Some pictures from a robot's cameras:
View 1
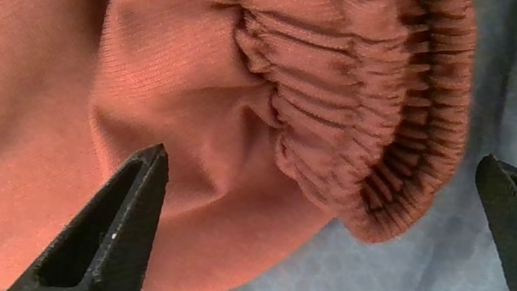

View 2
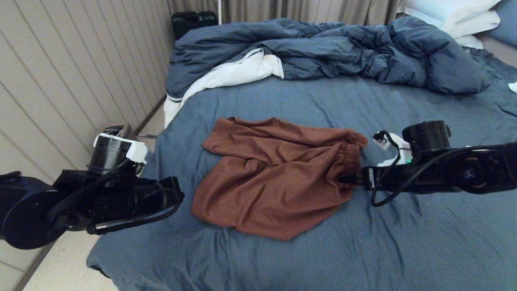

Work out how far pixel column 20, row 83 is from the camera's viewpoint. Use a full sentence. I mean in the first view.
The distance between the lens and pixel column 20, row 83 is 14.7 centimetres.
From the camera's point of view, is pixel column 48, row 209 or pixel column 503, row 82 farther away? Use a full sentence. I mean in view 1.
Comparing pixel column 48, row 209 and pixel column 503, row 82, the more distant object is pixel column 48, row 209.
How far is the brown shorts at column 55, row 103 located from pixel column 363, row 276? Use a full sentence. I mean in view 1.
The vector from the brown shorts at column 55, row 103 to pixel column 363, row 276 has a length of 12.1 centimetres.
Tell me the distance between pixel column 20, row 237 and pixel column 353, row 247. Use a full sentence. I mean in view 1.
Taking depth into account, pixel column 20, row 237 and pixel column 353, row 247 are 12.6 centimetres apart.
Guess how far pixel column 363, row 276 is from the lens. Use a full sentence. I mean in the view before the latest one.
Pixel column 363, row 276 appears at a camera distance of 14.3 centimetres.
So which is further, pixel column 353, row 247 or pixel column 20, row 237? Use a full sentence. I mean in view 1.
Out of pixel column 353, row 247 and pixel column 20, row 237, the one further from the camera is pixel column 20, row 237.
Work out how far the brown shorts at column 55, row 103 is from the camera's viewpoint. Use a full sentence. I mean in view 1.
Measured from the camera, the brown shorts at column 55, row 103 is 15.3 centimetres away.
